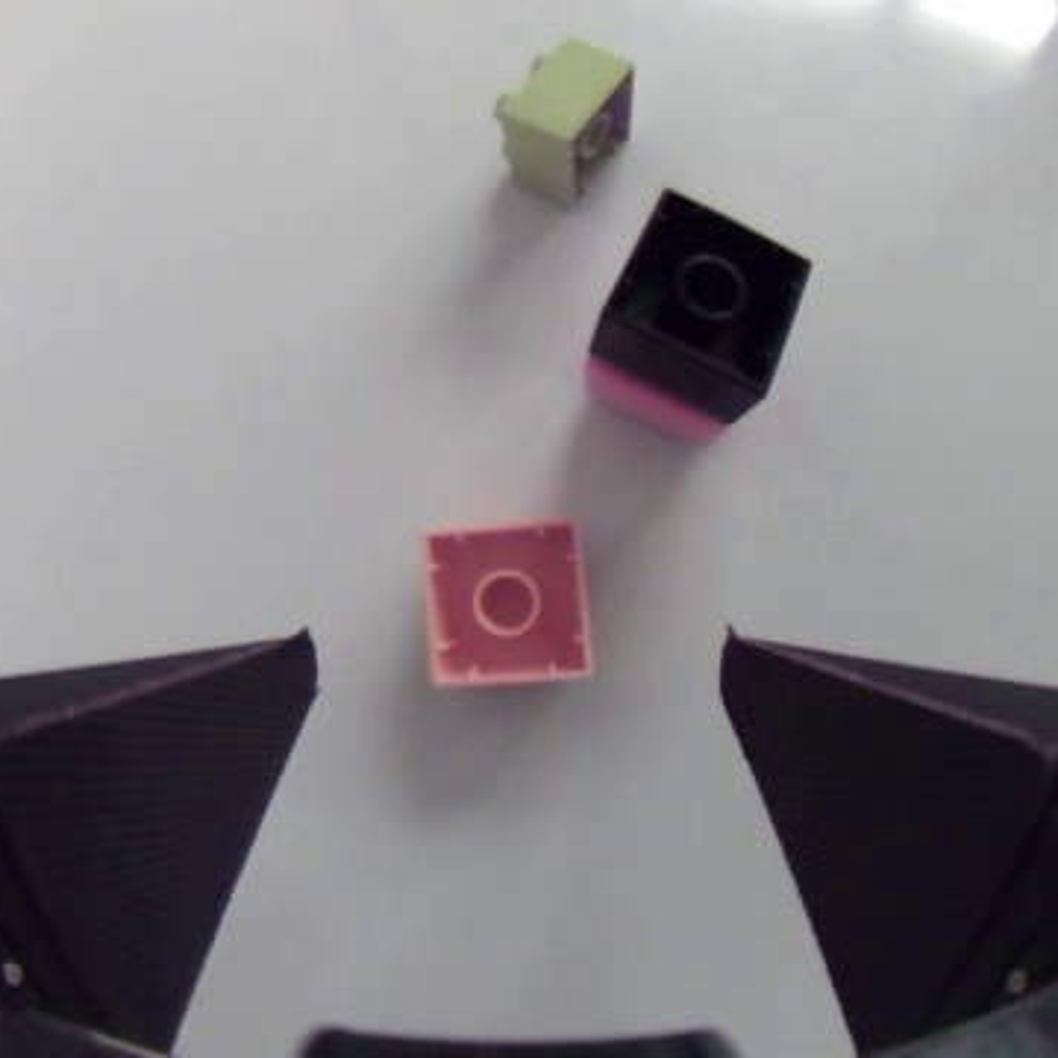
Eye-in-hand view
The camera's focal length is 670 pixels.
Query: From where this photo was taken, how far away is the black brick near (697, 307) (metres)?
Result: About 0.111 m from the camera.
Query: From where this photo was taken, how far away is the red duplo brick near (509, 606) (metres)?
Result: About 0.132 m from the camera.
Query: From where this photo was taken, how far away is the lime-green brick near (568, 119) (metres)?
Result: About 0.135 m from the camera.
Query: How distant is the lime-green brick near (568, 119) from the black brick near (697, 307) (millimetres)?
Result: My estimate is 60 mm.
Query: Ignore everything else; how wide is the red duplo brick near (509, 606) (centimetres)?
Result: About 3.3 cm across.
